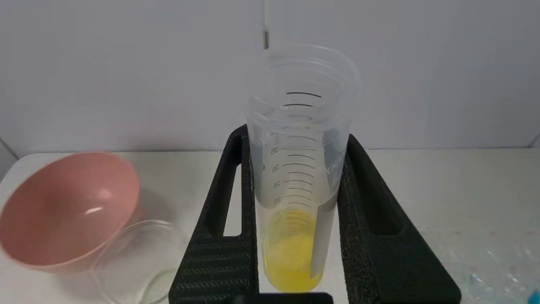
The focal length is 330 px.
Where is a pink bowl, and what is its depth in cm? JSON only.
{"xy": [69, 208], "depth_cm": 42.3}
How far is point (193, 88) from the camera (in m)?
0.418
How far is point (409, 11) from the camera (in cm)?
34.0
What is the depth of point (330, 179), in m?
0.102
